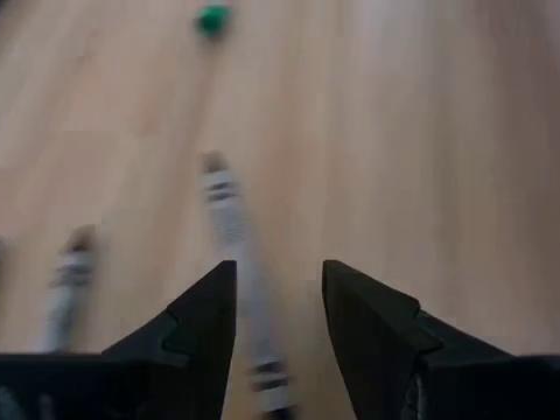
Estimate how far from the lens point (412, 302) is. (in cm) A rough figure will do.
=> Roughly 8 cm.
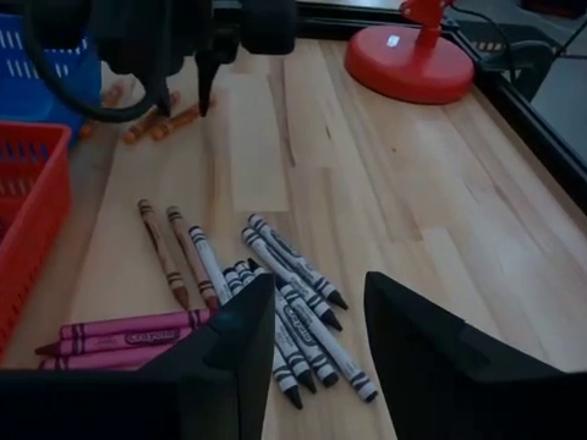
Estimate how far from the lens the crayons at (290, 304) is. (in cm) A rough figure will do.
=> Roughly 23 cm.
